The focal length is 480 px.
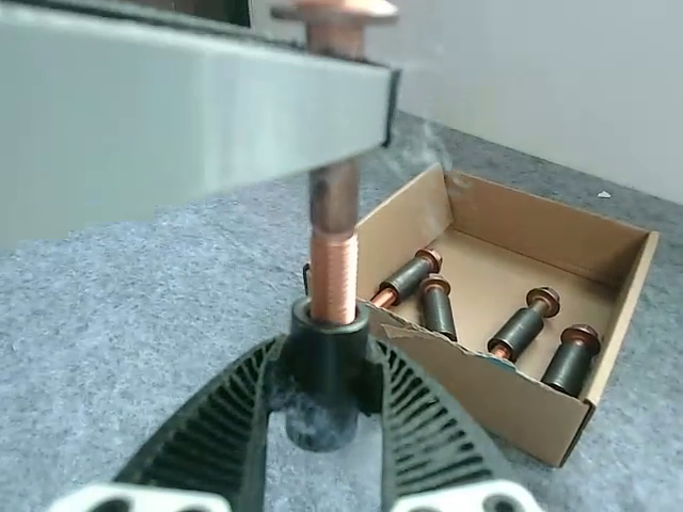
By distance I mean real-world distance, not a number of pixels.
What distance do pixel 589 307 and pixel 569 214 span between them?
0.203ft

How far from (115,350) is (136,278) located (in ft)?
0.219

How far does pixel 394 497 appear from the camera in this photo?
0.252 feet

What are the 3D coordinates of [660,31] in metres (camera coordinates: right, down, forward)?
(0.239, -0.176, 0.374)

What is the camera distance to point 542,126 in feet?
1.555

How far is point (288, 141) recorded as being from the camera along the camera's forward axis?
7.0 cm

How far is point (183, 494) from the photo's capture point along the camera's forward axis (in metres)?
0.073

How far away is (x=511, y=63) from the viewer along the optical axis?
0.468 meters

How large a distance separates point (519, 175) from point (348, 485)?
34.1 centimetres

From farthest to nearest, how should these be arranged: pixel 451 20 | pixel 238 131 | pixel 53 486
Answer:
1. pixel 451 20
2. pixel 53 486
3. pixel 238 131

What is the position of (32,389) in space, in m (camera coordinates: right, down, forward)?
(-0.173, 0.072, 0.259)

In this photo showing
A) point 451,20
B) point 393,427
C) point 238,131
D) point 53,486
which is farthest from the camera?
point 451,20

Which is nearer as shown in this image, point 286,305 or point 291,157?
point 291,157

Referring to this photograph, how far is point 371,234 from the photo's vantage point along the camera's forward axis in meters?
0.303

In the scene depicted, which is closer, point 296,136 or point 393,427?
point 296,136

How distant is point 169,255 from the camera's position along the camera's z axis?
0.357 meters

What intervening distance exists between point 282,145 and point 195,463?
0.179 feet

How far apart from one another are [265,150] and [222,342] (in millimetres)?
241

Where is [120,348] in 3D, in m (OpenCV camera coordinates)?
(-0.137, 0.054, 0.284)

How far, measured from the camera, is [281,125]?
6.8 centimetres

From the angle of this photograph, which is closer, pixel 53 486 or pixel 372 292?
pixel 53 486

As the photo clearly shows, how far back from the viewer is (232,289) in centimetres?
32.7

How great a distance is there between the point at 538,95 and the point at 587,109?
48 millimetres
